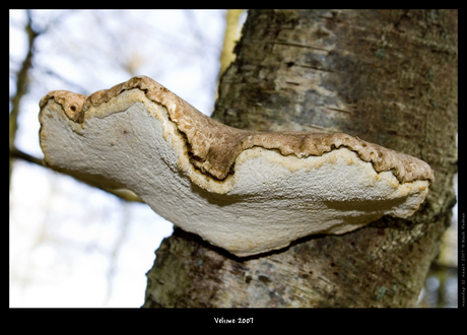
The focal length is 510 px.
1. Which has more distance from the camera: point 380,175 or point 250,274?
point 250,274
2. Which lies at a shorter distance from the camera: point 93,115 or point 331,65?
point 93,115
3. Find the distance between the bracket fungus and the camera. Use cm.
about 22.7 cm
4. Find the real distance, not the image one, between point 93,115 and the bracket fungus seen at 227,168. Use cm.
about 6.9 cm
